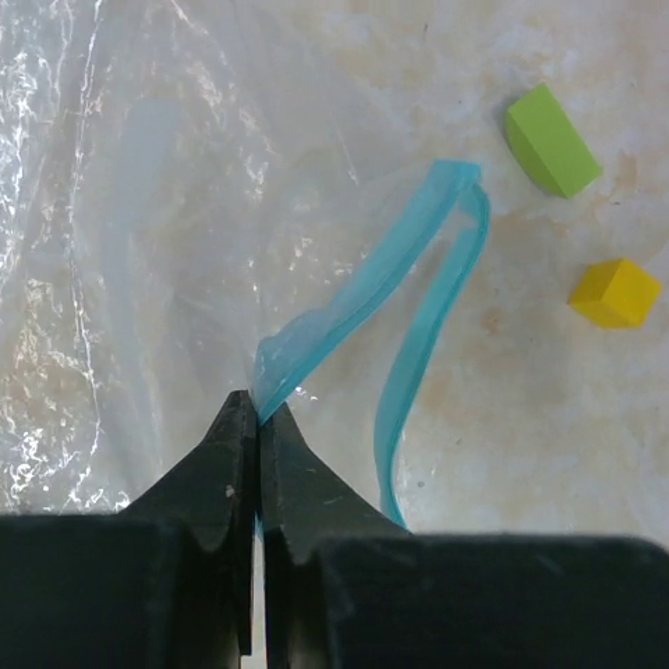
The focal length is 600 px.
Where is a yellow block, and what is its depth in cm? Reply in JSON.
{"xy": [618, 291], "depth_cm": 28.8}
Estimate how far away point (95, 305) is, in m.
0.27
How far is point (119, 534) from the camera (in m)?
0.03
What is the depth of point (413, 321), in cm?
29.6
